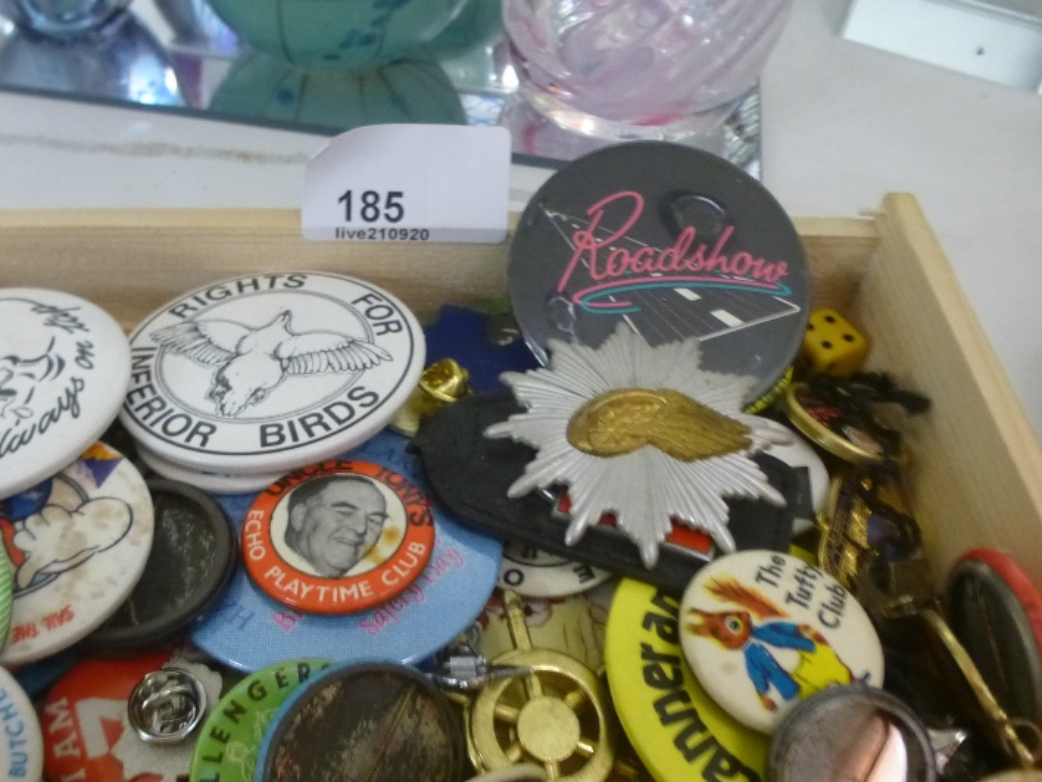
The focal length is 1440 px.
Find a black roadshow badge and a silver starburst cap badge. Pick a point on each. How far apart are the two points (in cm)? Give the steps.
Black roadshow badge: at (663, 259), depth ≈ 25.6 cm
Silver starburst cap badge: at (640, 438), depth ≈ 23.9 cm
Difference in the image plane ≈ 3.4 cm
Depth difference = 25.6 − 23.9 = 1.7 cm
Distance = √(difference in the image plane² + depth difference²) = √(3.4² + 1.7²) = 3.8 cm
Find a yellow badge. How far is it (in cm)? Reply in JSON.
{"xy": [682, 717], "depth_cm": 22.1}
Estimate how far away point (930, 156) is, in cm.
33.4
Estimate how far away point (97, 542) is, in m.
0.23
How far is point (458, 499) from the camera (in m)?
0.24
